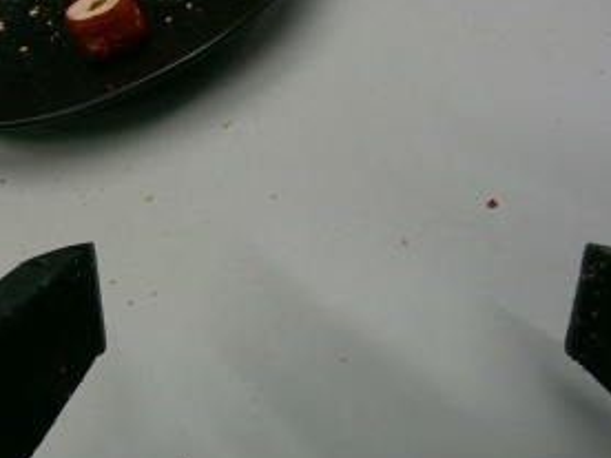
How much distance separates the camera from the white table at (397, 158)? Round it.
15 cm

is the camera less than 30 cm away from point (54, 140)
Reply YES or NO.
YES

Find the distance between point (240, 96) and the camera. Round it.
19 cm

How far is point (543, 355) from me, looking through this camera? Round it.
11 cm

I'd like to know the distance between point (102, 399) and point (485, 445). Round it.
9 cm

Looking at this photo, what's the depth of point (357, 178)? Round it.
15 cm

